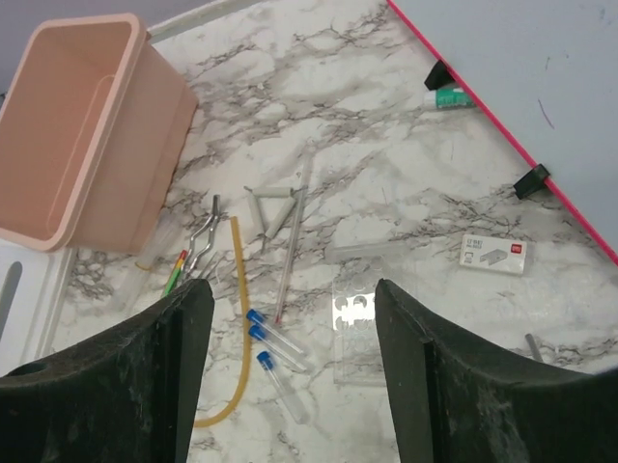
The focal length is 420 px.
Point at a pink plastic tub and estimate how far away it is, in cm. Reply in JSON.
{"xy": [124, 127], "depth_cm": 48.2}
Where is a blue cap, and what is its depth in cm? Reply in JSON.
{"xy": [254, 332], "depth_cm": 46.9}
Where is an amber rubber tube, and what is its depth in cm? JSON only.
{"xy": [206, 422], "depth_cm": 47.5}
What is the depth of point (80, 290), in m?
0.611
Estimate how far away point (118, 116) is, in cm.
47.0
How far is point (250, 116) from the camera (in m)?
0.561
